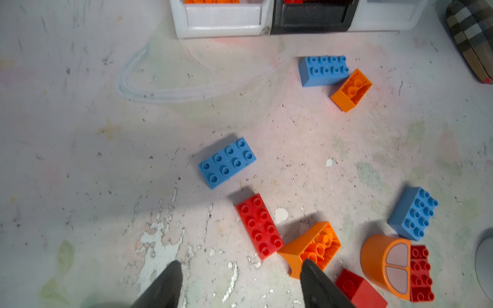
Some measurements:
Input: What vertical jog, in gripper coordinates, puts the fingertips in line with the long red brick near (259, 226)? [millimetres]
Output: down by 59 mm
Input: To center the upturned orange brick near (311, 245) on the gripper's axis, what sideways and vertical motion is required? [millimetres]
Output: right by 82 mm, down by 80 mm
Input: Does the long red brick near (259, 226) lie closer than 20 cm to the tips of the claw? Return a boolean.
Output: true
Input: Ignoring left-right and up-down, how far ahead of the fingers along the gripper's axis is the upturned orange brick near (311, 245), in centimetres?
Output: approx. 7.7 cm
